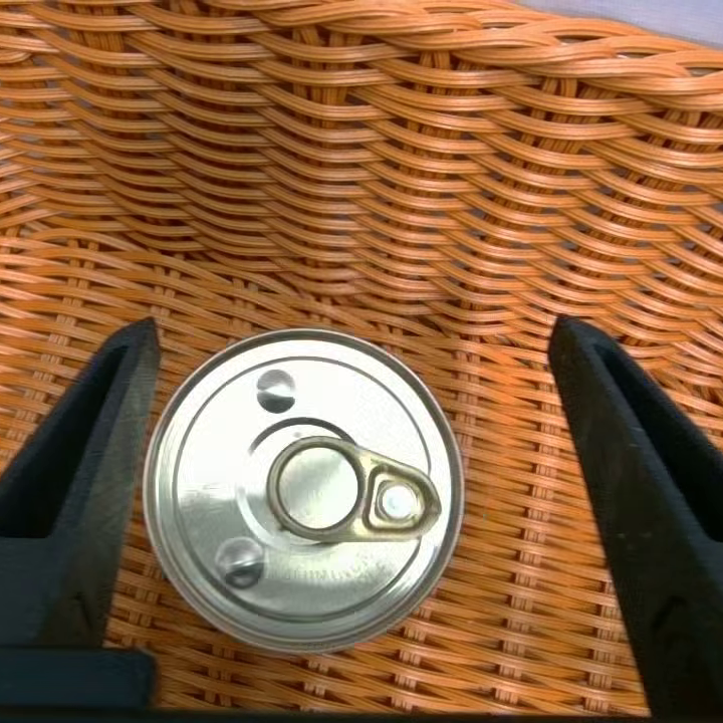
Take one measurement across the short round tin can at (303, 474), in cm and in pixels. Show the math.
Real size ≈ 6.8 cm
Edge pixels: (303, 329), (303, 651)
Size in the image = 651 - 329 = 322 px
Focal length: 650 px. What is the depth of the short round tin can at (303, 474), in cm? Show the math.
Depth = focal length · real size / size in the image = 650 · 6.8 / 322 = 13.7 cm
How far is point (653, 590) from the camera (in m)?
0.081
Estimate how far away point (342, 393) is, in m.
0.143
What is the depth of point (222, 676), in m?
0.166
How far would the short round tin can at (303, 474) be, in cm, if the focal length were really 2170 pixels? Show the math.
Depth = focal length · real size / size in the image = 2170 · 6.8 / 322 = 45.8 cm
